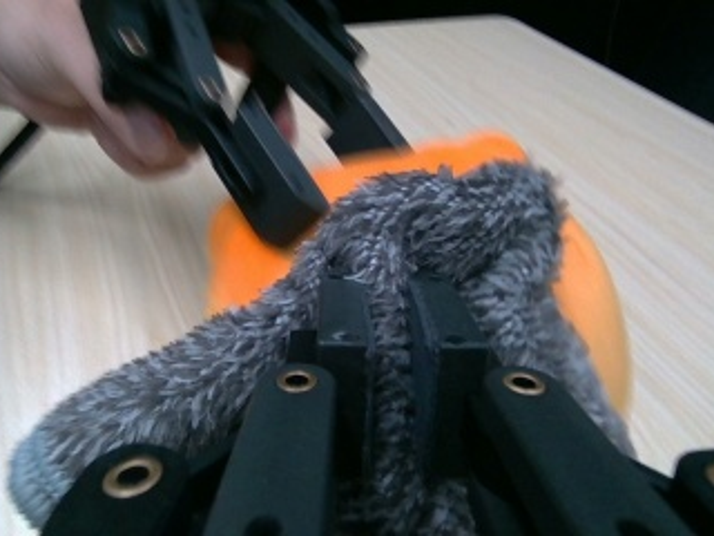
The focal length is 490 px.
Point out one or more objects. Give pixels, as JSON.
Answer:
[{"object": "limp grey cloth", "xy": [440, 224]}]

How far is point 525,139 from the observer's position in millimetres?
422

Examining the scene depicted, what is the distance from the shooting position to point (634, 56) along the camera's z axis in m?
1.435

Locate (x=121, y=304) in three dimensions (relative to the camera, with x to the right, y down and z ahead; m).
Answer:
(-0.120, 0.019, 0.241)

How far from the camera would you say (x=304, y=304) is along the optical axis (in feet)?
0.295

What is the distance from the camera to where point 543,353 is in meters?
0.094

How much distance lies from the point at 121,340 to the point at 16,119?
0.237 meters

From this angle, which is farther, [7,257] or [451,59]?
[451,59]

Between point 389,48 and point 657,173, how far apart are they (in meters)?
0.297

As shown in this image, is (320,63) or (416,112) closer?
(320,63)

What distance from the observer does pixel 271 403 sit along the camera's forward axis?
64 mm

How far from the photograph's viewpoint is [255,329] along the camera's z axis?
0.284 ft

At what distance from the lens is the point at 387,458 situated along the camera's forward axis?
82mm

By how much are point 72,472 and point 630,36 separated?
5.475 ft

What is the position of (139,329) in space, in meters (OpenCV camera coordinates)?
(-0.107, 0.030, 0.232)

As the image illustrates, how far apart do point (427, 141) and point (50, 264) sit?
0.285m

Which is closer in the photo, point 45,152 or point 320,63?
point 320,63

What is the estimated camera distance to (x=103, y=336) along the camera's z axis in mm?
227
